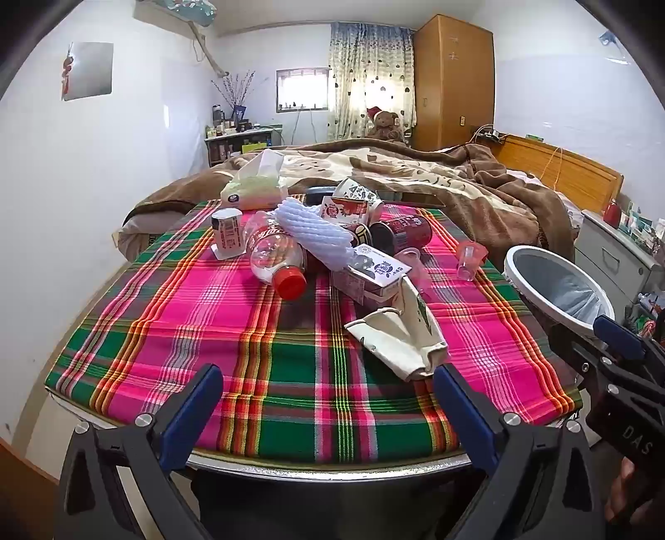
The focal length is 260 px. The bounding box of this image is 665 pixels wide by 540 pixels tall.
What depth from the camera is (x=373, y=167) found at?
1.099m

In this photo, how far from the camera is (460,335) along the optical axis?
0.725 ft

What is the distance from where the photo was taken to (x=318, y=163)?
1214 millimetres

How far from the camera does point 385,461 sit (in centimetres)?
13.4

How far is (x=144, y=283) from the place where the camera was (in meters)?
0.289

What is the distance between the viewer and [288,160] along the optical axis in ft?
4.348

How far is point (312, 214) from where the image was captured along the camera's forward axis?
0.852ft

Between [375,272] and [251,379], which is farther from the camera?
[375,272]

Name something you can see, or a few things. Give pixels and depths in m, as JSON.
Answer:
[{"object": "worktop", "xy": [125, 316], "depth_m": 0.234}]

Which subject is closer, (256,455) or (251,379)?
(256,455)

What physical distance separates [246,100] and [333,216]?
2791 millimetres

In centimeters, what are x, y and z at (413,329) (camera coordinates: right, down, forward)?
(6.6, 3.0, 19.3)

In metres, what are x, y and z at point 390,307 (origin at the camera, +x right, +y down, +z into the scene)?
(0.058, 0.015, 0.238)

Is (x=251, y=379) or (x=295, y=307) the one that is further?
(x=295, y=307)

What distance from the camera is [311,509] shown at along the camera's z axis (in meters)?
0.121

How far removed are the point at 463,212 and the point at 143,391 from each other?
884mm

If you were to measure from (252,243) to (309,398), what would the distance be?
17.5cm

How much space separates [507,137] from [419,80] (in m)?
1.147
